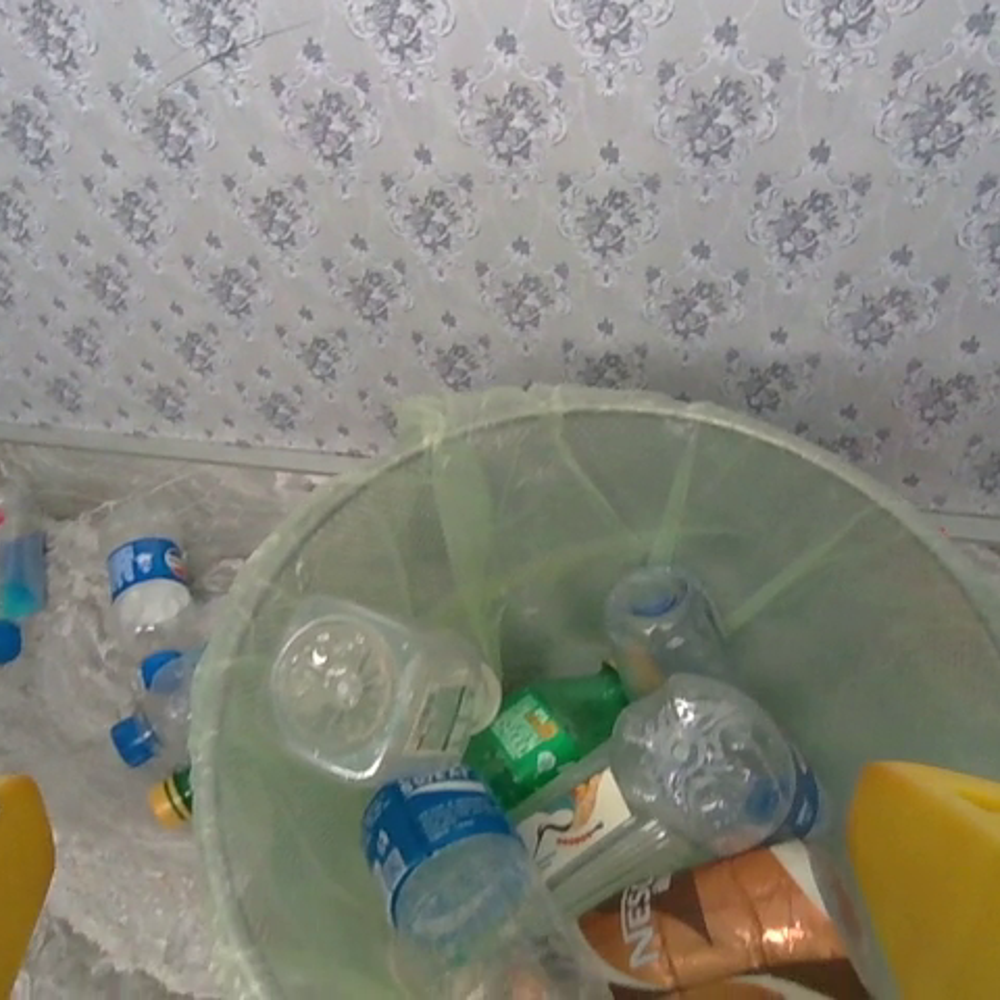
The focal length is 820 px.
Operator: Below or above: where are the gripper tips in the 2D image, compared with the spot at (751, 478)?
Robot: below
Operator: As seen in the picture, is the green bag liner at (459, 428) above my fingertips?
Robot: yes
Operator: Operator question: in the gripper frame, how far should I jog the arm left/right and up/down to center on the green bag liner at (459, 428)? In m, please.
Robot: right: 0.008 / down: 0.042
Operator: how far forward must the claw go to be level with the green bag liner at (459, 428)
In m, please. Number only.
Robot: 0.241
